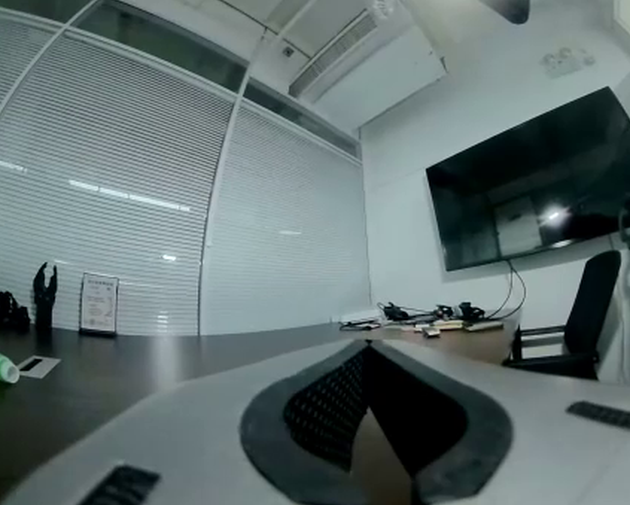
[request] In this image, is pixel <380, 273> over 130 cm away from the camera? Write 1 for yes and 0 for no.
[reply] 1
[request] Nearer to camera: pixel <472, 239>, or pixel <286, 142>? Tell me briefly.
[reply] Going with pixel <472, 239>.
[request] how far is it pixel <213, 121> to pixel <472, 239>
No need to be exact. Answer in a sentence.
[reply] That's roughly 172 cm.
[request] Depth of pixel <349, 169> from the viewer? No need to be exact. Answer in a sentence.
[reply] It's 198 cm away.
